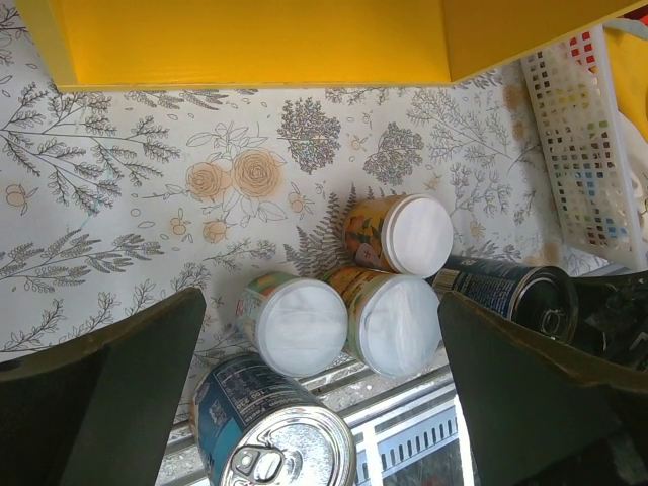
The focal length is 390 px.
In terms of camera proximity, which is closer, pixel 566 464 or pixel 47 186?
pixel 566 464

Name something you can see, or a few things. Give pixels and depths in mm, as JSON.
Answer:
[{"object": "free tin", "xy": [284, 446], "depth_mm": 224}]

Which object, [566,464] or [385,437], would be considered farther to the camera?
[385,437]

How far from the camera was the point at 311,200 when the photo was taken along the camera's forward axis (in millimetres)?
342

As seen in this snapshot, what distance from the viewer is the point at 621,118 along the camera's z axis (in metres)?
0.371

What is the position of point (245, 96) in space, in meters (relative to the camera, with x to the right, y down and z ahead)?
(-0.064, -0.120, 0.311)

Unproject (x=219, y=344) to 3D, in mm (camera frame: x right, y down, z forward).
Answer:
(-85, 76, 312)

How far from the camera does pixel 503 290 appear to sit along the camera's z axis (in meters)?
0.321

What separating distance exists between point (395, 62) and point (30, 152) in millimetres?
296

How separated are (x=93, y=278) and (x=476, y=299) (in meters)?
0.302

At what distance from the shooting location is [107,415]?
8.8 centimetres

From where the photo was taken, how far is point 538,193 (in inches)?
18.88

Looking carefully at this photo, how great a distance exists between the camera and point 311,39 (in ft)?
1.052

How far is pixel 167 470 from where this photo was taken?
299 mm

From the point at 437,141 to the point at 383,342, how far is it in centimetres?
22.9

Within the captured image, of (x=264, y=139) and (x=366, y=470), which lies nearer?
(x=264, y=139)

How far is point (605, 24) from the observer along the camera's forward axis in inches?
14.37

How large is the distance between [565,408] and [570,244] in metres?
0.499
